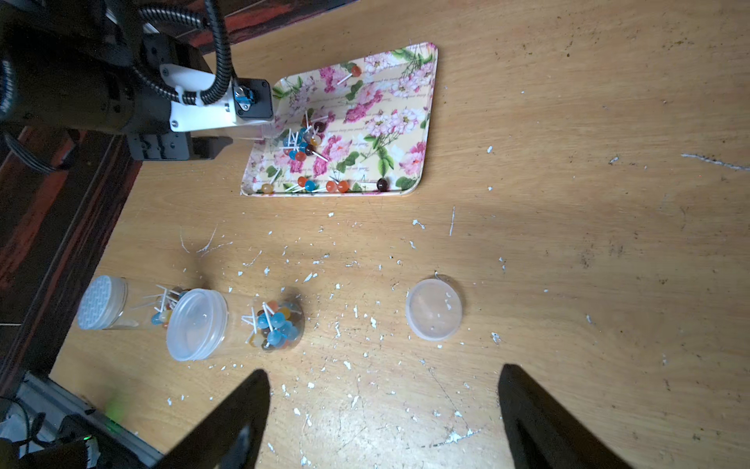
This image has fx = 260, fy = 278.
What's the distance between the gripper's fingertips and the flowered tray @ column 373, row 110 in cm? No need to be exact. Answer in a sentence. The flowered tray is located 35 centimetres from the end effector's fingertips.
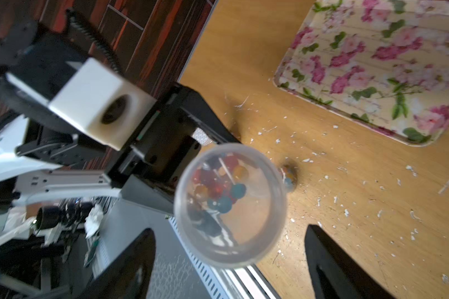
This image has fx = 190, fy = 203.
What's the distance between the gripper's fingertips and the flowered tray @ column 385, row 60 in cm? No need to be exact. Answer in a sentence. The flowered tray is located 40 centimetres from the end effector's fingertips.
